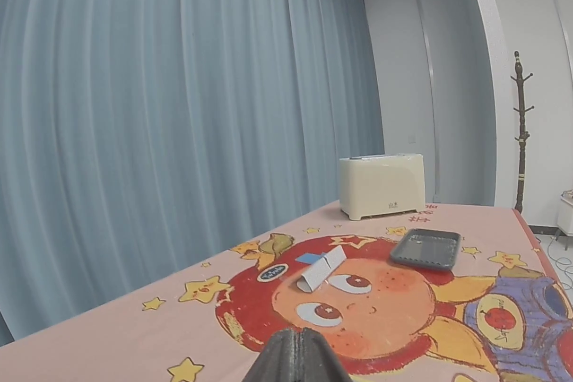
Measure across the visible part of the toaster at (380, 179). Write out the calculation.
Actual size ≈ 15.1 cm
Opposite edges: (379, 155), (383, 214)
Size in the image = √((383 - 379)² + (214 - 155)²) = 59 px
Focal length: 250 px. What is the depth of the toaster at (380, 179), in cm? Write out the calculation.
Depth = focal length · actual size / size in the image = 250 · 15.1 / 59 = 64.0 cm
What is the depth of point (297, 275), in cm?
38.0
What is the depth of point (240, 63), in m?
1.10
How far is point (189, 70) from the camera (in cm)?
88.5
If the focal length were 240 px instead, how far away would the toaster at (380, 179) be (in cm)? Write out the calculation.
Depth = focal length · actual size / size in the image = 240 · 15.1 / 59 = 61.4 cm
